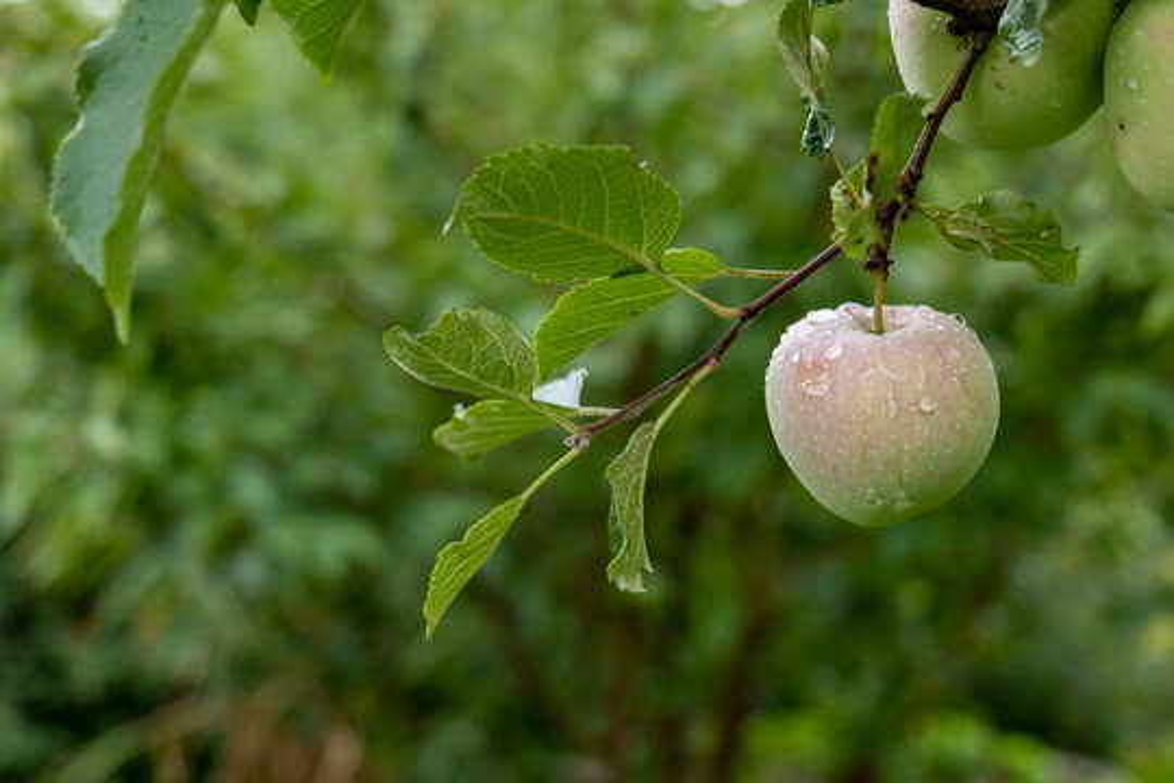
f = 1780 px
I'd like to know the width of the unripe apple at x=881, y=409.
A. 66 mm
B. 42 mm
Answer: A
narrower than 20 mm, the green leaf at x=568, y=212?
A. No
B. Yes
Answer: A
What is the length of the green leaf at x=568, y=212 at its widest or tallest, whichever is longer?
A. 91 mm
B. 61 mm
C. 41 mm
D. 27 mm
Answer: B
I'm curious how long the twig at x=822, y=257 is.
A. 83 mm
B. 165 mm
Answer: B
